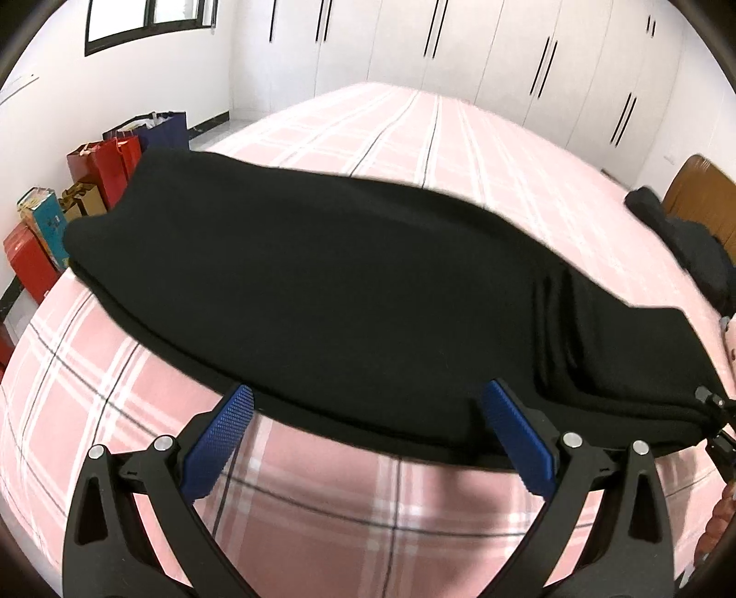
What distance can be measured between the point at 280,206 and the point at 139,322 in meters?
0.126

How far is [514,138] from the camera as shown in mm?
637

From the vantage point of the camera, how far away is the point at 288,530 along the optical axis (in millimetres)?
90

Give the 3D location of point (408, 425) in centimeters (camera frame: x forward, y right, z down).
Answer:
(12.3, 2.0, 5.9)

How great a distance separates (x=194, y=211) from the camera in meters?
0.179

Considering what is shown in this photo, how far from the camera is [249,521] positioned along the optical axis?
0.088 m

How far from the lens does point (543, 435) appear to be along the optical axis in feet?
0.229

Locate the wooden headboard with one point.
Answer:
[704,193]

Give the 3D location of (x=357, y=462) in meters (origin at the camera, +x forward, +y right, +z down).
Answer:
(0.117, -0.004, 0.075)

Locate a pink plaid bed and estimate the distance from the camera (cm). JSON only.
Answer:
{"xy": [321, 501], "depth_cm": 10.2}

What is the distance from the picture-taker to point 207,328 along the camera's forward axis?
133 millimetres

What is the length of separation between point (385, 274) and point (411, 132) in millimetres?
387

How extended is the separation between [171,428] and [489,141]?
68.3cm

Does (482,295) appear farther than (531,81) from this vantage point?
No

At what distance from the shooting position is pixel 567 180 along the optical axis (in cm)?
49.9

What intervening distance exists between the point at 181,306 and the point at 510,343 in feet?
0.634

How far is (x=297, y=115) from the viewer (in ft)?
1.331

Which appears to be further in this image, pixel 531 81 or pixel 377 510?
pixel 531 81

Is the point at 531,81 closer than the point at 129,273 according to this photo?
No
